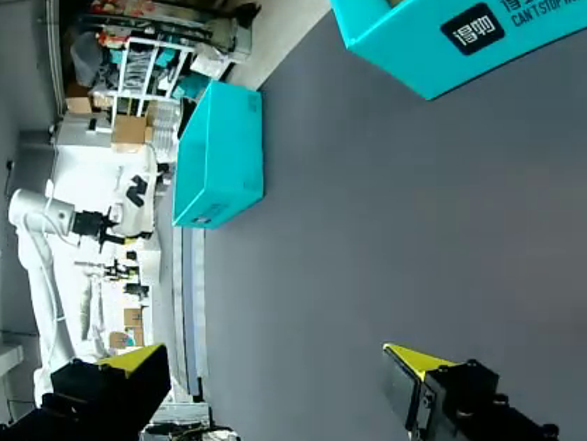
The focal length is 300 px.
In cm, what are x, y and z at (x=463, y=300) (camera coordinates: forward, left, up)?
(26.8, -18.2, -8.1)

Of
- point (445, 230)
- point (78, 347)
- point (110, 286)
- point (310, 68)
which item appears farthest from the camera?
point (110, 286)

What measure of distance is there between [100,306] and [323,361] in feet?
8.095

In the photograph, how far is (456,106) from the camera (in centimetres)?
28.8

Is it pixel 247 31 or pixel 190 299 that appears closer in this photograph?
pixel 190 299

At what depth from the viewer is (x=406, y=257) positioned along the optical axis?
34.1 cm

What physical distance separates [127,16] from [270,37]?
1588 mm

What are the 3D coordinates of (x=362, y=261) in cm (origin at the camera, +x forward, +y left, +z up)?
(40.2, -9.6, -5.6)

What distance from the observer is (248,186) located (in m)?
0.652

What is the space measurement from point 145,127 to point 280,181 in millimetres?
2616

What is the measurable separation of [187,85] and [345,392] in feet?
13.219

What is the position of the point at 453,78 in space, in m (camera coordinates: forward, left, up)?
(0.271, -0.182, 0.162)

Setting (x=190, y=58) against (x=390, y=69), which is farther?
(x=190, y=58)

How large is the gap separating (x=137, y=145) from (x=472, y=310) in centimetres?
302.7

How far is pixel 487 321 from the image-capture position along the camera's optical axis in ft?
0.787

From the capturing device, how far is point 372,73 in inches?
15.96

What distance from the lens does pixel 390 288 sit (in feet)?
1.165

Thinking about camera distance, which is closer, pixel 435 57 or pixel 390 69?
pixel 435 57

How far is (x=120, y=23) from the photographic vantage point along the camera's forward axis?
2274 millimetres

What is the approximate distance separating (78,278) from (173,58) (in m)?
2.887

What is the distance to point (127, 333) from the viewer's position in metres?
3.799

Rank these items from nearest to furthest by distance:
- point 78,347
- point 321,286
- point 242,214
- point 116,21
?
point 321,286 → point 242,214 → point 78,347 → point 116,21

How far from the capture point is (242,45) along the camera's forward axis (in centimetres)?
291.9
